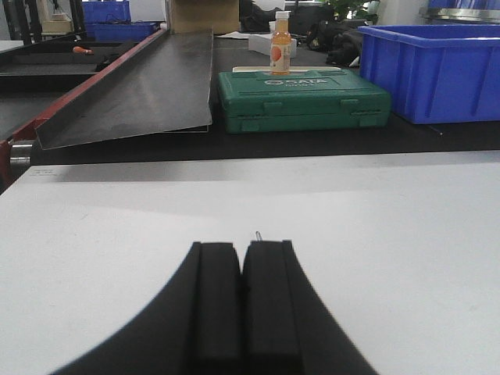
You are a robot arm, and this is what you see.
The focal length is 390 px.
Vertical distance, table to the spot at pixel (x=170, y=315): 23.2 centimeters
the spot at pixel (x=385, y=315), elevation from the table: 0.0 centimeters
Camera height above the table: 29.5 centimeters
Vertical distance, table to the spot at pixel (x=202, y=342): 23.0 centimeters
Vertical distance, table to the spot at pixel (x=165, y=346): 23.5 centimeters
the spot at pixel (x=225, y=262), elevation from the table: 22.8 centimeters
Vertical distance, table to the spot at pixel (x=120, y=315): 0.0 centimeters
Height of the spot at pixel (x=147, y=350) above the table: 23.5 centimeters
